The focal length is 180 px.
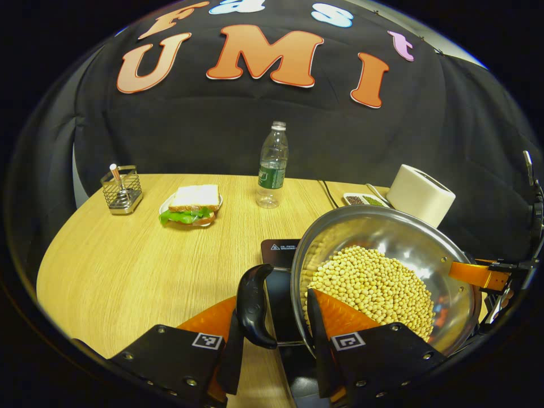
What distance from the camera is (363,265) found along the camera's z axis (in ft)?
0.69

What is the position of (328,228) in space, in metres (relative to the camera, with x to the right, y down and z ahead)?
(0.063, 0.030, 0.193)

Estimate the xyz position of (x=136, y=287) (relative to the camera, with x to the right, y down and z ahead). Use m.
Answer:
(-0.218, 0.148, 0.198)

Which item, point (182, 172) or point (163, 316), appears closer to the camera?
point (163, 316)

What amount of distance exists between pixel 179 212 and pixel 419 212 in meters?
0.62

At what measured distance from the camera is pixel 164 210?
0.36 meters

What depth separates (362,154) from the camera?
618 mm

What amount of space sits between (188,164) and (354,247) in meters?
0.59

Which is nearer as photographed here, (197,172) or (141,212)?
(141,212)

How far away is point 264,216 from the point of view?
0.40m

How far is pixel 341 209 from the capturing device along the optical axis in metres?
0.21

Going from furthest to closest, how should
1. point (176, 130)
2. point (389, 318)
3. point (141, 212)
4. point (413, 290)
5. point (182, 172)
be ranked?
point (182, 172), point (176, 130), point (141, 212), point (413, 290), point (389, 318)

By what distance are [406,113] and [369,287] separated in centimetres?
78.7

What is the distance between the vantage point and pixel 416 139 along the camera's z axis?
1.900 ft

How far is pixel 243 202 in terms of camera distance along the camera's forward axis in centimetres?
44.8

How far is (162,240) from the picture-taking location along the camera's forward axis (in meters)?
0.30

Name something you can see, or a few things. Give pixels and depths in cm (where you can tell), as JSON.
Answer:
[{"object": "pot", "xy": [389, 266], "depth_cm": 20.9}, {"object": "soybeans", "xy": [373, 286], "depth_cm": 17.6}, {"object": "sandwich", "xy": [191, 204], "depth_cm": 35.1}, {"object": "wire holder", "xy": [121, 188]}, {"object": "wooden table", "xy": [139, 271], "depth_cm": 22.6}, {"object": "black induction cooktop", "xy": [280, 251], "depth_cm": 25.8}]

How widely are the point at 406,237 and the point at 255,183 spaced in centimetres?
44.8
